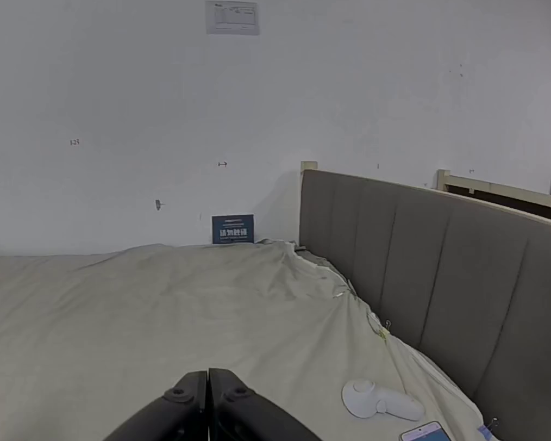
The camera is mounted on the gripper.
Q: What depth does the camera see the spot at (20,83) at? Answer in millimetres.
A: 908
Q: Quick check: how far is the spot at (179,261) from the spot at (239,335)? Answer in millimetres.
A: 490
Q: Depth-wise, which is further back, the spot at (5,118) or the spot at (376,124)?
A: spot at (376,124)
Q: With the spot at (179,261) as zero, what's the depth of the spot at (290,18)? Answer in millimetres.
A: 185
Q: Depth reading at the spot at (239,335)? Answer in millimetres.
A: 600
Q: Please report the distance between the lens and the spot at (42,348). Answer in millimetres.
A: 465
Q: Using depth, how far is the spot at (42,348) from the spot at (290,18)? Answer in millimetres.
A: 1475
